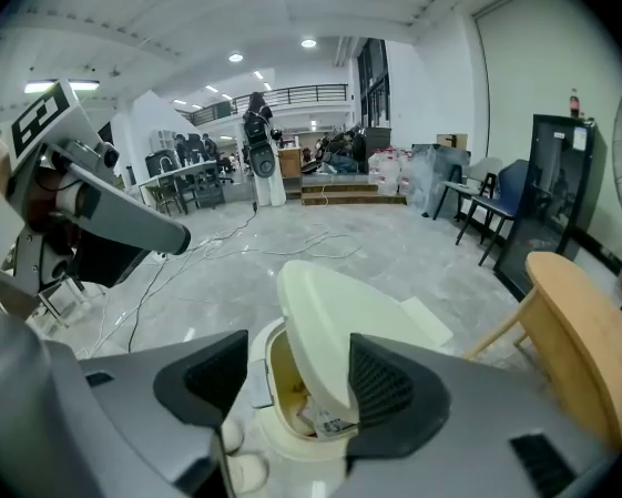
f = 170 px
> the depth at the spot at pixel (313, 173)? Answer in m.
2.89 m
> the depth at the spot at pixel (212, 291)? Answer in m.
0.89 m
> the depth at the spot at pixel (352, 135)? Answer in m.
2.76 m
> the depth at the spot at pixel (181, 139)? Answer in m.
3.30 m
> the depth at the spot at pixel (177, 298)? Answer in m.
0.82 m
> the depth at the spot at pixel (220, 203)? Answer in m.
2.78 m
